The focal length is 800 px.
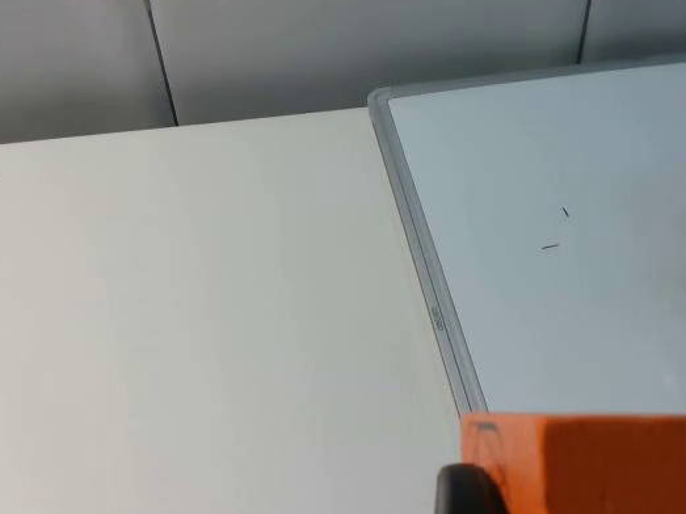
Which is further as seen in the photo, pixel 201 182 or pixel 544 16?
pixel 544 16

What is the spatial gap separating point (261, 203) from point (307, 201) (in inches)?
1.49

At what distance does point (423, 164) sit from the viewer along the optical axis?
682 mm

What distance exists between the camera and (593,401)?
493mm

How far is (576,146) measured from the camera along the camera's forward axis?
2.256 feet

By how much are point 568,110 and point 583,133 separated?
0.036 m

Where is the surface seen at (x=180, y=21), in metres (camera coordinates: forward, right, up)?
(0.748, -0.147, 0.213)

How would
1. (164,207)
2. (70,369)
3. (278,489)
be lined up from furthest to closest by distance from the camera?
(164,207) → (70,369) → (278,489)

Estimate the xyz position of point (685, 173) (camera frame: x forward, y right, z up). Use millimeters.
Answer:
(651, 276, 67)

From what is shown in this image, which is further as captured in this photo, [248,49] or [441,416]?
[248,49]

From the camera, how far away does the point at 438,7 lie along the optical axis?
0.759 m

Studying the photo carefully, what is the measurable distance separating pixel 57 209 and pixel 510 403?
1.330 feet

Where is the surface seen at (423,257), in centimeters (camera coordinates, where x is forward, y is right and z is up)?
(60.0, 6.0, 0.0)

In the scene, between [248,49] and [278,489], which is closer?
[278,489]

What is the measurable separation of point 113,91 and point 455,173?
1.138ft

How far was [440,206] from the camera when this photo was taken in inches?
25.20

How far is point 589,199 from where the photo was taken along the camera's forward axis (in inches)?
24.97

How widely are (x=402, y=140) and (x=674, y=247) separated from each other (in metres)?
0.245

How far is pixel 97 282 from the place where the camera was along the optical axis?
1.990 ft

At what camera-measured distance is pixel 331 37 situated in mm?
771

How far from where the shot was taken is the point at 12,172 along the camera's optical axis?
0.716 m

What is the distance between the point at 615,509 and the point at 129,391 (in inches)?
18.52

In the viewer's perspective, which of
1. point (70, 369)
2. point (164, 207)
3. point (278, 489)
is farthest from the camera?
point (164, 207)
